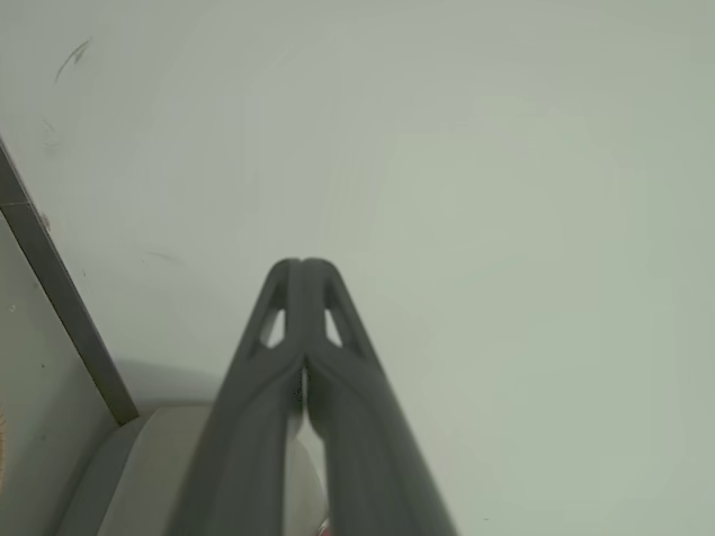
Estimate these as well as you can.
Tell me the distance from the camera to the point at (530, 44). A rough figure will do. roughly 504 mm
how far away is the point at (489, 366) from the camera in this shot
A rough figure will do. roughly 805 mm
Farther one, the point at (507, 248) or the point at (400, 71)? the point at (507, 248)
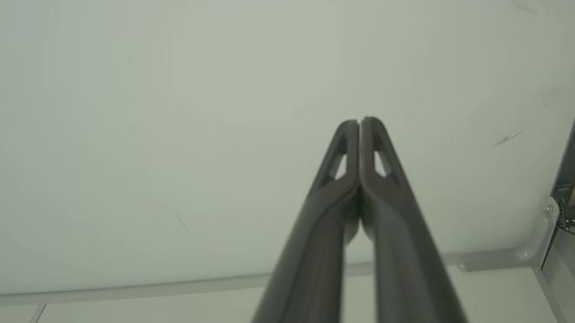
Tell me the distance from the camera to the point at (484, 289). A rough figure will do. roughly 799 mm
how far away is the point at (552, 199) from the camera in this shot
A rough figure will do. roughly 699 mm
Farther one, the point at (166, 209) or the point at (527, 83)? the point at (166, 209)
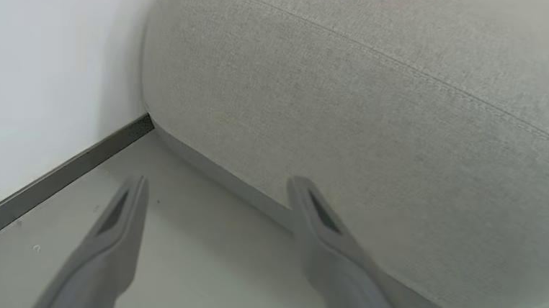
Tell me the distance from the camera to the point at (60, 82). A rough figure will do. roughly 410 mm
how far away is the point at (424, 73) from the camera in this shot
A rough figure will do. roughly 328 mm
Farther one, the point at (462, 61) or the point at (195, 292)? the point at (195, 292)
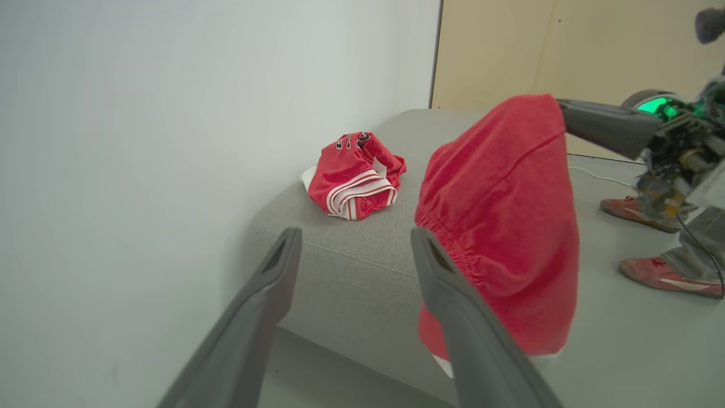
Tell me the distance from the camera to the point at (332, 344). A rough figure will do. roughly 499 mm
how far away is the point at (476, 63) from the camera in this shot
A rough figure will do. roughly 1476 mm
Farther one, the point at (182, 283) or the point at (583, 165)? the point at (583, 165)
